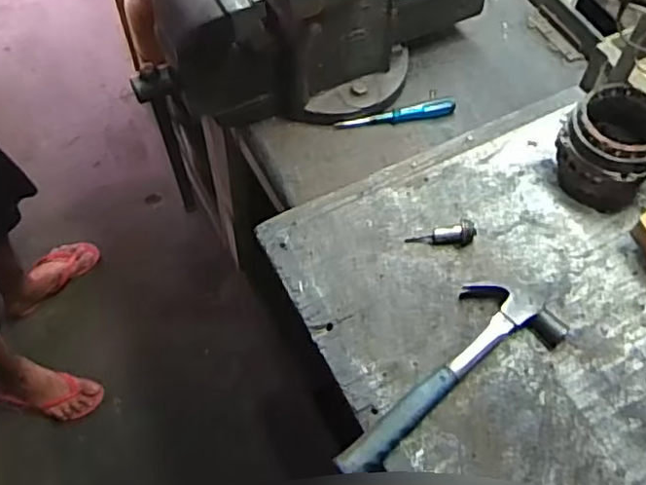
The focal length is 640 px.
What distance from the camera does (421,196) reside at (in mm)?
939

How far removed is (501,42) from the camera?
1192 mm

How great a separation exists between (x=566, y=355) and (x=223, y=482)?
3.442 ft

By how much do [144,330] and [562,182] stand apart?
1215 millimetres

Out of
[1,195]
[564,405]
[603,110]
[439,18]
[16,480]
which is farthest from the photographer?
[16,480]

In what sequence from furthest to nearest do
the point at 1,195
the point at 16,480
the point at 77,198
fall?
the point at 77,198, the point at 16,480, the point at 1,195

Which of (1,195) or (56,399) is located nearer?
(1,195)

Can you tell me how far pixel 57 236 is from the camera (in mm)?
1917

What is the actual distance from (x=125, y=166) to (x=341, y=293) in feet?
4.56

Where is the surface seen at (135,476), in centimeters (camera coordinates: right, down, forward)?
(-46.0, 57.5, 157.2)

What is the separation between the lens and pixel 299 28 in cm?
91.7

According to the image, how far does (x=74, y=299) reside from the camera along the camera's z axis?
1794 millimetres

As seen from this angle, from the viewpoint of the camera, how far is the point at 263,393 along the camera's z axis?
1639 millimetres

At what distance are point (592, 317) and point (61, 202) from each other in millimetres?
1619

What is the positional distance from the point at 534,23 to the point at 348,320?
702 mm

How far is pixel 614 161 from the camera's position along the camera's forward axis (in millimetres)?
845

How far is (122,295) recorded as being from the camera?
1.81m

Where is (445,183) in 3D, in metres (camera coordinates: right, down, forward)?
(0.181, -0.087, 0.949)

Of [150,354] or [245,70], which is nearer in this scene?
[245,70]

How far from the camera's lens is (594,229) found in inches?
35.78

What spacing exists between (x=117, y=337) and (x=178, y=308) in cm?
17.9

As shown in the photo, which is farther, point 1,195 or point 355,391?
point 1,195

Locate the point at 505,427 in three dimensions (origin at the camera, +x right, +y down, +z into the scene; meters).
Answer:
(0.217, 0.219, 0.759)
